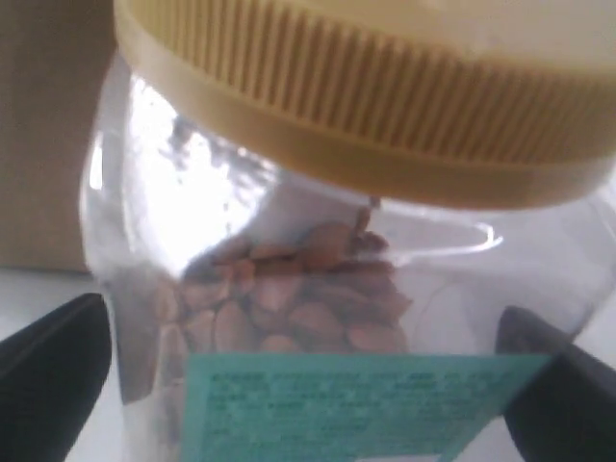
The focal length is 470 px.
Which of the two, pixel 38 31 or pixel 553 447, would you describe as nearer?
pixel 553 447

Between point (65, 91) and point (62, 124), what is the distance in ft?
0.041

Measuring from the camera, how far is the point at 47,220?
18.0 centimetres

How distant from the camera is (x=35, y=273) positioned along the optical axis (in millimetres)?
199

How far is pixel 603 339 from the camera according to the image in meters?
0.234

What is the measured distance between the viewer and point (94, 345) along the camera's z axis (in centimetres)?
11.0

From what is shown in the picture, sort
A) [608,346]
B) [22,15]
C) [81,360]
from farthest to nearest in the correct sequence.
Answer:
1. [608,346]
2. [22,15]
3. [81,360]

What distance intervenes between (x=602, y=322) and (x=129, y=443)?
8.84 inches

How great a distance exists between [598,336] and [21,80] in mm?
264

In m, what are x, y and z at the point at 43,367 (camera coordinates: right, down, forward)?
(-0.050, 0.030, 0.091)

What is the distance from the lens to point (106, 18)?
0.129 meters

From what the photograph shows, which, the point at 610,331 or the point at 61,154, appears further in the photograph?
the point at 610,331

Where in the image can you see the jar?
(318, 288)

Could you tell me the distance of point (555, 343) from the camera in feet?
0.325

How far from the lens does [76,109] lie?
147 millimetres

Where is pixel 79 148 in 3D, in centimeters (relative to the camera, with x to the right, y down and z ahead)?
(-7.5, -2.0, 15.8)

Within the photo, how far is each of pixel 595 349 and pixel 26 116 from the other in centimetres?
25.6

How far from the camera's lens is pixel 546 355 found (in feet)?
0.316
